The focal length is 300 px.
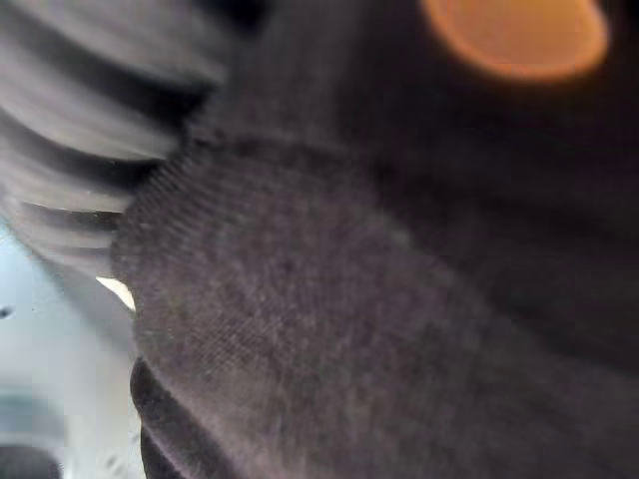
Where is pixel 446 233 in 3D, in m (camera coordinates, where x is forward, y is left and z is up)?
(0.038, -0.017, 0.002)

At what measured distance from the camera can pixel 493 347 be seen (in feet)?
0.119

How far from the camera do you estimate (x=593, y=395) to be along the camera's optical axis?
32mm

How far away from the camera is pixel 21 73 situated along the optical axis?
0.041 metres

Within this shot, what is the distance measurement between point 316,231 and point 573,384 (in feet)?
0.116

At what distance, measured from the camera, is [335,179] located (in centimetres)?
4.3

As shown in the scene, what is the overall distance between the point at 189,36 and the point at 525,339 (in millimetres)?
55

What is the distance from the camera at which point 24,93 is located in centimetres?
4.3

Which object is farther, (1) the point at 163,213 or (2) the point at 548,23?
(1) the point at 163,213

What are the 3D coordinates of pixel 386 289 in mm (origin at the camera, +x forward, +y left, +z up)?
(41, -10, -5)

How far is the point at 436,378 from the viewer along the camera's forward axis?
0.039 m

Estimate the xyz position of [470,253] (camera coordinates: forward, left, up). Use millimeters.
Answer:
(37, -20, 0)

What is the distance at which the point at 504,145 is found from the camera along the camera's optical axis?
0.121ft

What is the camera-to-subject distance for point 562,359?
1.32 inches

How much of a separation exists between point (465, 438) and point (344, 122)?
4.3cm

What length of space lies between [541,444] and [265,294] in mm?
40

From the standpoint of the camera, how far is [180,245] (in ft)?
0.176

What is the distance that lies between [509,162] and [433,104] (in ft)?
0.039

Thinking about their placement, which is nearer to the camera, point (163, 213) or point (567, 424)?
point (567, 424)

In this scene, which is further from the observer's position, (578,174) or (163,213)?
(163,213)
